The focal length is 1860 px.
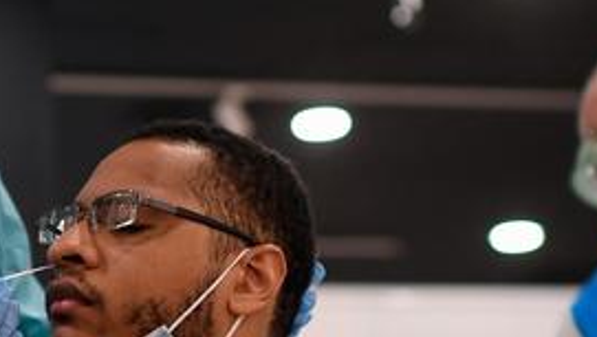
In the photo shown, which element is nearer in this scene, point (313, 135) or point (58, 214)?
point (58, 214)

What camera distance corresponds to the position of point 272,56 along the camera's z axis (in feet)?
21.4

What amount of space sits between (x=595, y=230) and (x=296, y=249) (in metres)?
6.99

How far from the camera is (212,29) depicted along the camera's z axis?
20.4 feet

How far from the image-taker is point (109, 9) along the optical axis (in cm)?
600

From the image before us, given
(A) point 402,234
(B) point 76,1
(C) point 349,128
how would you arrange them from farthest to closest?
(A) point 402,234 → (C) point 349,128 → (B) point 76,1

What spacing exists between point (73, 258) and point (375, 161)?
5894 mm

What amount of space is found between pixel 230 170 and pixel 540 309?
227 cm

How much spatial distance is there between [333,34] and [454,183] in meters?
2.10

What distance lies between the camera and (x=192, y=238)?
6.83 feet

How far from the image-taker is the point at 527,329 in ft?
14.0

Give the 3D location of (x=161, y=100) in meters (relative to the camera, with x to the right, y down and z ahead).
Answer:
(-0.51, -0.25, 6.87)

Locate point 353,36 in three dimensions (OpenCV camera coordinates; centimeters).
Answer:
(19, -45, 642)

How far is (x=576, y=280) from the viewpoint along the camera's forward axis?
9.44 metres

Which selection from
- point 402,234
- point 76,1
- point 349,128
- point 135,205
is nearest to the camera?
point 135,205

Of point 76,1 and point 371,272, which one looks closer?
point 76,1

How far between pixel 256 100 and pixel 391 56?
61cm

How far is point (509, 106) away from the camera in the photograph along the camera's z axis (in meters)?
7.34

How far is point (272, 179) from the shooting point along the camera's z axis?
86.1 inches

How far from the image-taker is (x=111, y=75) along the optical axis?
6617 millimetres

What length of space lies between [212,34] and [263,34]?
0.17 m

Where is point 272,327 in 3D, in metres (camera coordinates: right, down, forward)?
(-0.03, 0.18, 2.15)
